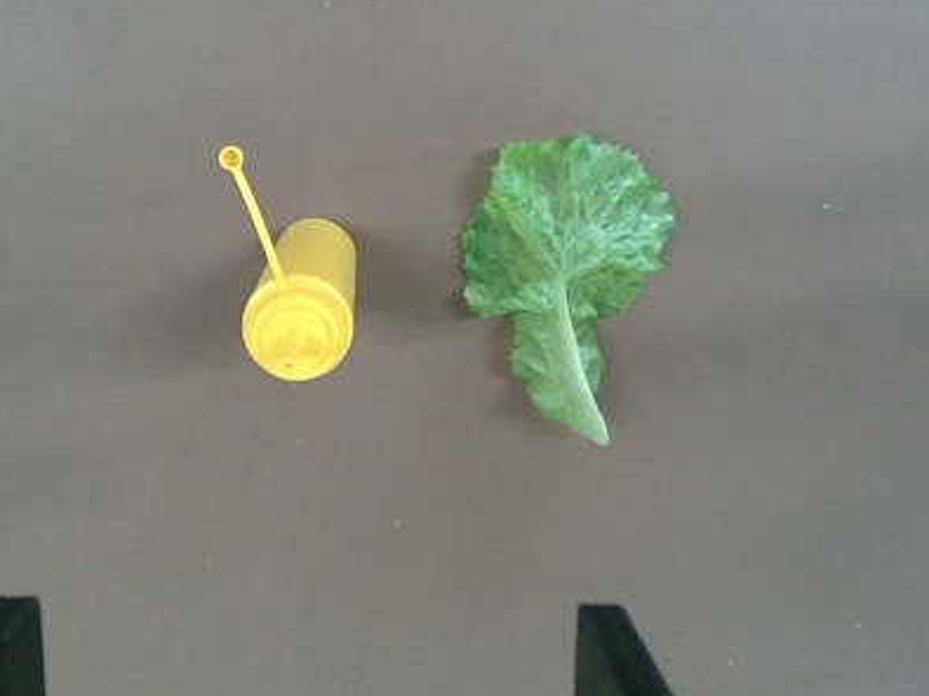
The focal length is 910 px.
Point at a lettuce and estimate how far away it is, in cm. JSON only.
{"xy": [567, 264], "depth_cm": 50.4}
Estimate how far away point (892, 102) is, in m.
0.506
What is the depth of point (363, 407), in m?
0.549
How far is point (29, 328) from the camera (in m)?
0.534
